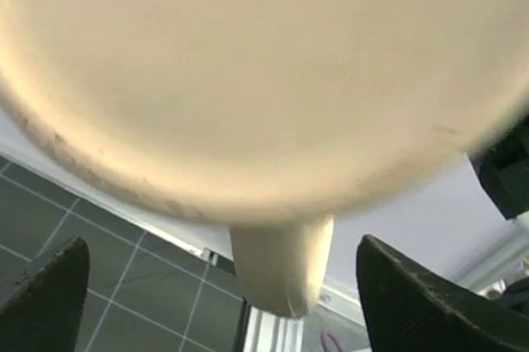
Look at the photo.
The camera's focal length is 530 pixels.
Please estimate the fingertips' distance from the handle near (279, 260). Answer: 3.8 cm
